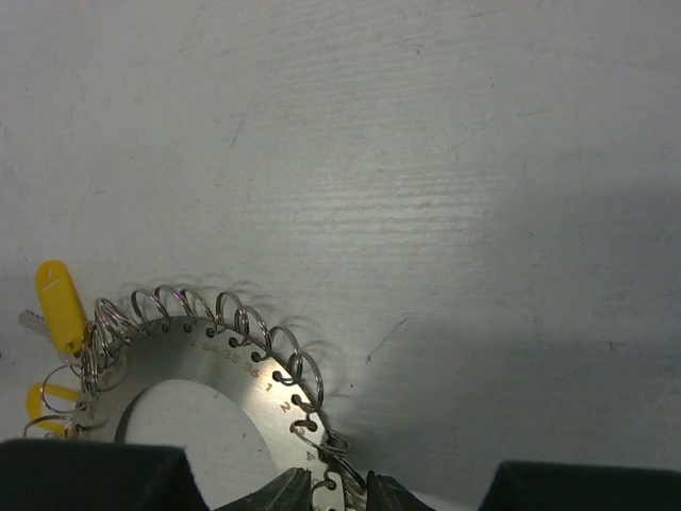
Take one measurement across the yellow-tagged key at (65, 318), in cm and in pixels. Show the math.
Real size ≈ 4.5 cm
Endpoints: (46, 262), (76, 351)
Apparent size = √((76 − 46)² + (351 − 262)²) = 94 px
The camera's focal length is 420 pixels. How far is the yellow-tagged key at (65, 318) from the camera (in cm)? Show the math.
Distance = focal length × real size ÷ apparent size = 420 × 4.5 ÷ 94 = 20.1 cm
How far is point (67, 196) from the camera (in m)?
0.190
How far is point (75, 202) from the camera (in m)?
0.188
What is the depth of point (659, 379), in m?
0.115
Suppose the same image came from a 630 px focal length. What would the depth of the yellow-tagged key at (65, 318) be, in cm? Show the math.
Distance = focal length × real size ÷ apparent size = 630 × 4.5 ÷ 94 = 30.2 cm
